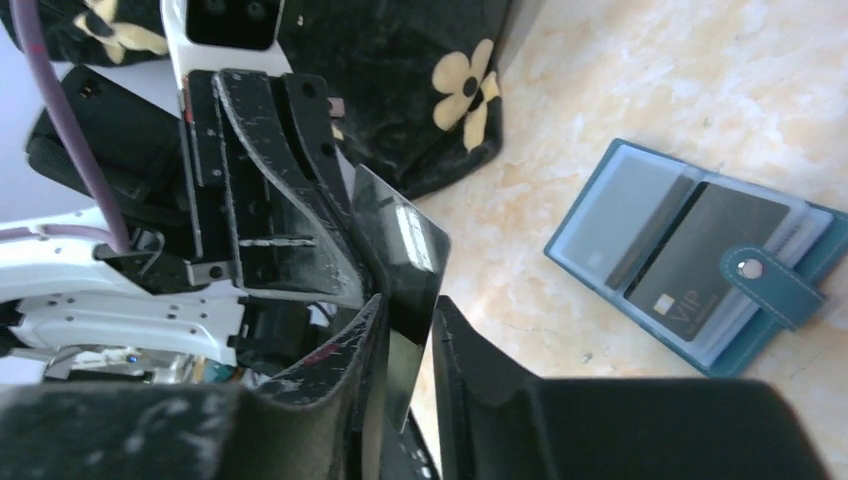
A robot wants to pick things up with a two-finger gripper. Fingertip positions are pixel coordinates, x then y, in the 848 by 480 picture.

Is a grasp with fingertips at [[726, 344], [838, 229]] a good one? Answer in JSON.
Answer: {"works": true}

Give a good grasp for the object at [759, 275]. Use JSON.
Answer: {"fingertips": [[733, 314], [812, 252]]}

